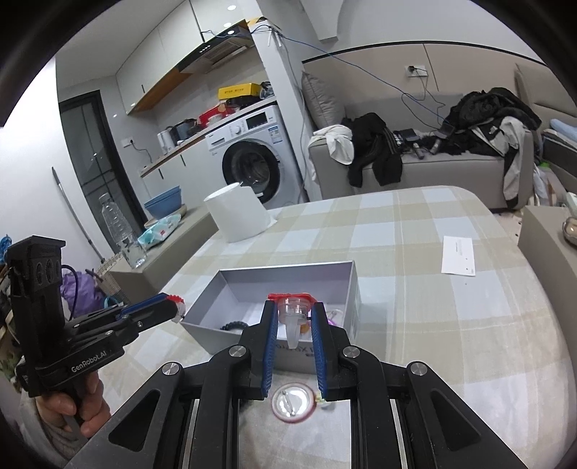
Which has more distance from the camera: the round pin badge at 294,402 or the white card at 458,255?
The white card
Which has more distance from the camera: the spot at 256,246 or the grey open box at 230,288?
The spot at 256,246
Which has more distance from the camera: the spot at 236,337 or the spot at 273,334?
The spot at 236,337
Which has more distance from the camera: the spot at 167,351 or the spot at 392,349?
The spot at 167,351
